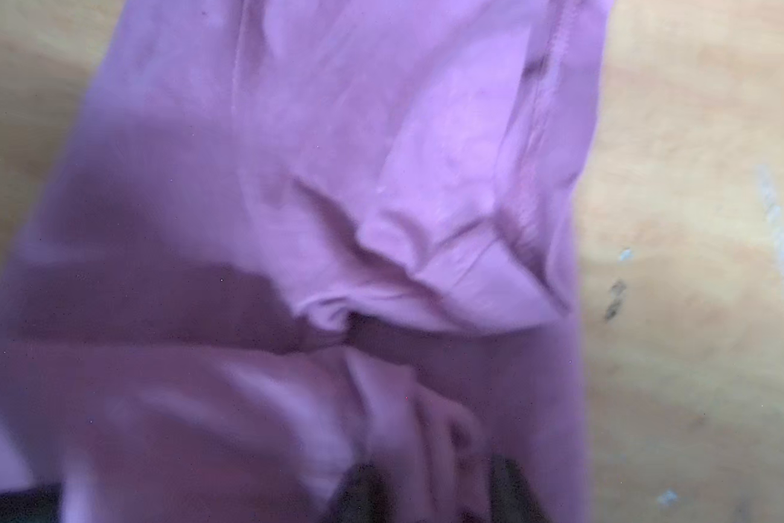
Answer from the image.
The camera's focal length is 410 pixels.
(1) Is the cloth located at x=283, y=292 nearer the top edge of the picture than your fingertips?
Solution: yes
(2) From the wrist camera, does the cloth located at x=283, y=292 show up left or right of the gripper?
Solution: left
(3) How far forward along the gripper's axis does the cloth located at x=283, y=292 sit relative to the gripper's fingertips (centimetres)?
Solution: 4.1cm
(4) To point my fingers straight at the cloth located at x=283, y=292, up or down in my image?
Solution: up
